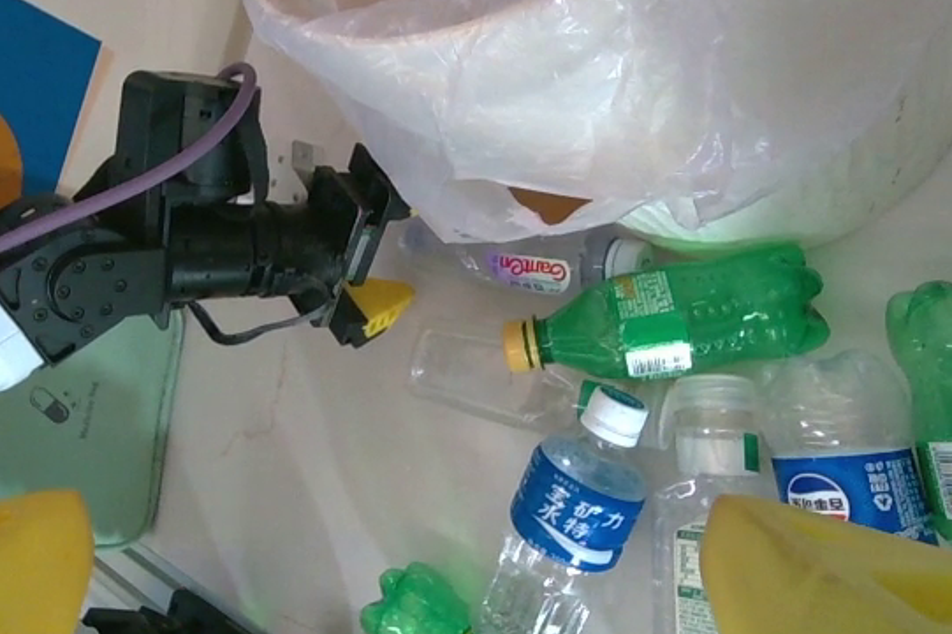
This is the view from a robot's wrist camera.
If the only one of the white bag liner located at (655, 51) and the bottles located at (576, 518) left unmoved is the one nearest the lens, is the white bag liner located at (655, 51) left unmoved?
Yes
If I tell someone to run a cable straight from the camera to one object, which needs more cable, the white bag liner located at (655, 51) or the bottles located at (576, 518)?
The bottles
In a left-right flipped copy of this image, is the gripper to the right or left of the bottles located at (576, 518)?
Right
